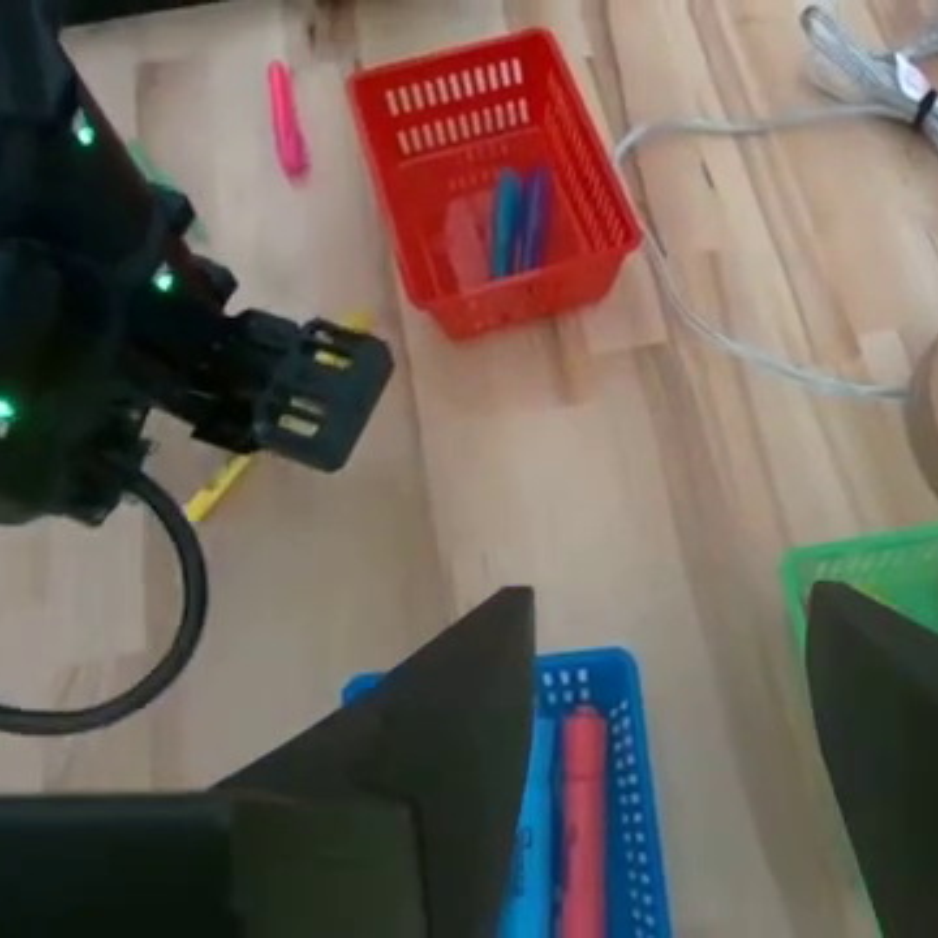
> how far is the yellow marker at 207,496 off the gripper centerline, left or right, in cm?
20.1 left
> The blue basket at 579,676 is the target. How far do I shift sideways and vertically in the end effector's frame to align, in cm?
1.7 left, 13.7 down
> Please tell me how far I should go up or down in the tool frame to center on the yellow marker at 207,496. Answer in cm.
9.8 down
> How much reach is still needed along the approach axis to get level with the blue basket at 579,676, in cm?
19.0
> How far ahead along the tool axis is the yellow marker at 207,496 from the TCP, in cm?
28.4
